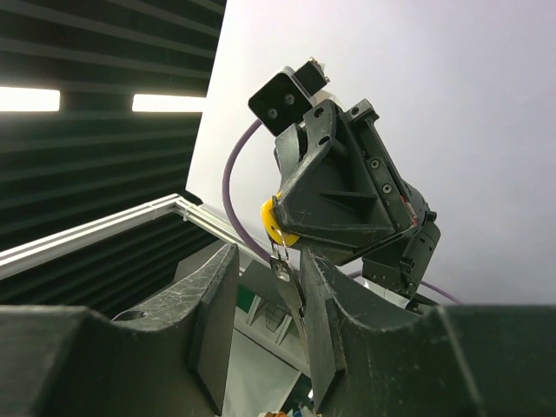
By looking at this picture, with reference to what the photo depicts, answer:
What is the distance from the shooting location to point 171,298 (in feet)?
0.280

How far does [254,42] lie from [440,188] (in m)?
0.466

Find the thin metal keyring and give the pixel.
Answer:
[280,250]

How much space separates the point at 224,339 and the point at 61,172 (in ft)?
7.916

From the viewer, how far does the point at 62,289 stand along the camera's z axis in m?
2.675

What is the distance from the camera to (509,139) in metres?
0.562

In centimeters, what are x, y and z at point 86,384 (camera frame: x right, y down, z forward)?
(-1.9, 1.7, 3.3)

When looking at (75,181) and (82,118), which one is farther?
(75,181)

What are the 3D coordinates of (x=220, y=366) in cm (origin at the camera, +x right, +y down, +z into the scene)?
(-1.5, 4.3, 9.2)

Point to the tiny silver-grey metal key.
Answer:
(287, 283)

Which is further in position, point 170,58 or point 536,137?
point 170,58

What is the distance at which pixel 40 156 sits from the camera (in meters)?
1.920

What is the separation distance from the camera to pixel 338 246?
0.185m

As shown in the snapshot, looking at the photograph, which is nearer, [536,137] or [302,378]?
[536,137]

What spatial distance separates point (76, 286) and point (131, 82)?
176.3 centimetres

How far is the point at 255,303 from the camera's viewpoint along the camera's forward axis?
2863 mm

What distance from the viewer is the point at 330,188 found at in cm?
19.3

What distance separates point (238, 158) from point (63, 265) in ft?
7.922

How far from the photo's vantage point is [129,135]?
2.398 meters
